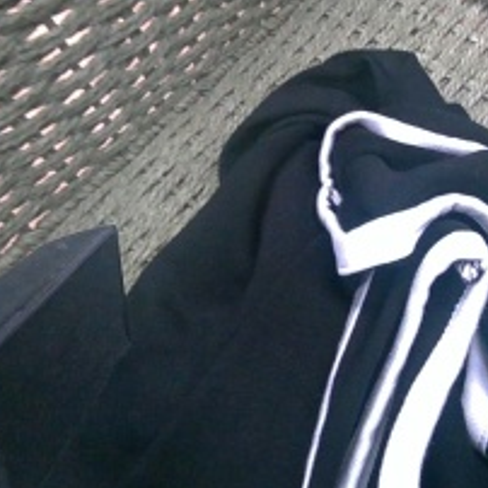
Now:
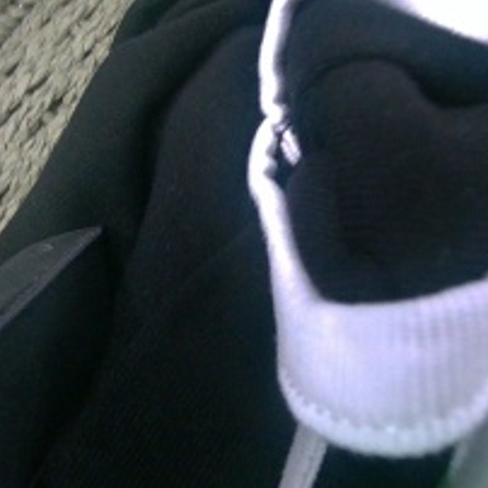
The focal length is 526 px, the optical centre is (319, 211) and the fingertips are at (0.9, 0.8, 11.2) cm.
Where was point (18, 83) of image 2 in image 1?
[158, 169]
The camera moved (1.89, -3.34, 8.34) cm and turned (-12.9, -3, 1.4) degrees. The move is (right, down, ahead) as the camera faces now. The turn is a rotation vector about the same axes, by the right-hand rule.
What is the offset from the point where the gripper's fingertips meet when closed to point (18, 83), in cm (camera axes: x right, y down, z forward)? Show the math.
Match in image 1: (158, 169)
Lens distortion: small
With the camera's turn undone = (158, 169) rotated by (12.9, 3, -1.4) degrees = (179, 51)
Disparity in x = 179 - 18 = 161 px
Pixels from centre = 179 - 319 = -140 px
Depth = (focal length * move right - pixels from centre * move ahead) / disparity = (526 * 1.89 - (-140) * 8.34) / 161 = (994.14 - (-1167.6)) / 161 = 2161.74 / 161 = 13.4 cm
Right of the camera = (x - centre x) * depth / focal length = (18 - 319) * 13.4 / 526 = -7.7 cm
Down from the camera = (y - centre y) * depth / focal length = (83 - 211) * 13.4 / 526 = -3.3 cm
From the fingertips = (right, down, depth) - fingertips = (-7.7, -3.3, 13.4) - (0.9, 0.8, 11.2) = (-8.6, -4.1, 2.2) cm
Between the fingers? no
